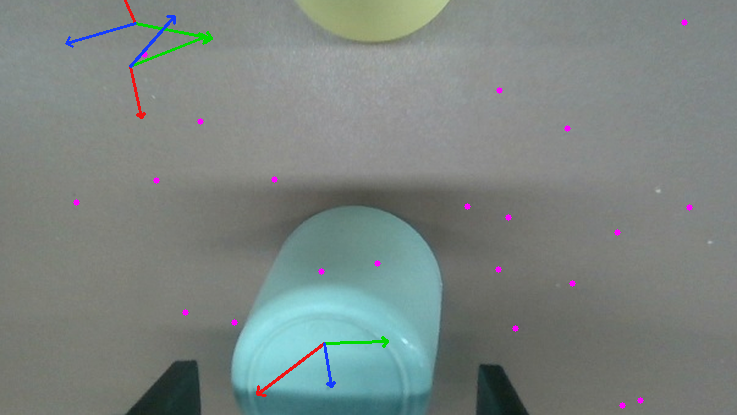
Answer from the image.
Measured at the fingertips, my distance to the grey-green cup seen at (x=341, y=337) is 5 centimeters.
